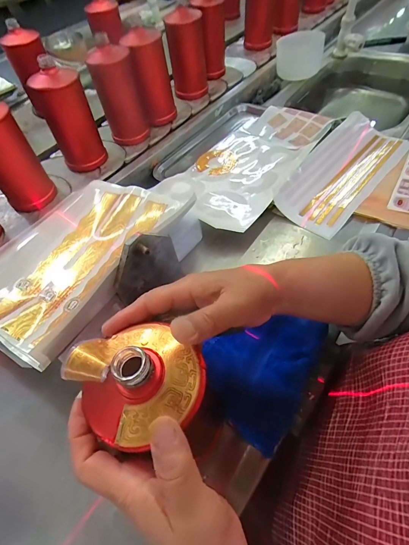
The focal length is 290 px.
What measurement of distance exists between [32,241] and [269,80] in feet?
2.481

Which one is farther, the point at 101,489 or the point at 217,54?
the point at 217,54

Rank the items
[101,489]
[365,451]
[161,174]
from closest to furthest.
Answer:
[101,489], [365,451], [161,174]

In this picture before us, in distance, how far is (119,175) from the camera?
0.592 metres

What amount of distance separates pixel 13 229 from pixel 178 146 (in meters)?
0.394

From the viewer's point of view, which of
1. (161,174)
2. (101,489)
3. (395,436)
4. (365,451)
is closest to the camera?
(101,489)

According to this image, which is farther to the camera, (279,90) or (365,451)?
(279,90)

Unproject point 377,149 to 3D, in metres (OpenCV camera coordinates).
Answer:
(0.351, -0.250, 0.594)

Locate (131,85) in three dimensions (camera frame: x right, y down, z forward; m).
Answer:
(-0.154, -0.393, 0.615)

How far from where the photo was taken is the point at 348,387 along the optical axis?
317 millimetres

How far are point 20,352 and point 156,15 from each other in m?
1.407

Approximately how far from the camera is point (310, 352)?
32.9 centimetres

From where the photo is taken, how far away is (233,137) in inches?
26.48

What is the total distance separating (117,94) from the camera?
0.617 m

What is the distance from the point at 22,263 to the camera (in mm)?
455

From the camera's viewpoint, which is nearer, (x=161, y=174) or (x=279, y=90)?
(x=161, y=174)

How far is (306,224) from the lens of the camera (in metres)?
0.492

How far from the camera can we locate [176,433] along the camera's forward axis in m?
0.174

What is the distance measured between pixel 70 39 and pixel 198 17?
2.621 feet

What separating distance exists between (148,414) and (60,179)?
577 mm

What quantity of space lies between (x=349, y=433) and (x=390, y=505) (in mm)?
84

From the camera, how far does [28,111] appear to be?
770 millimetres

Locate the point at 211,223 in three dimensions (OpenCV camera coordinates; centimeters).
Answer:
(1.1, -8.0, 47.2)
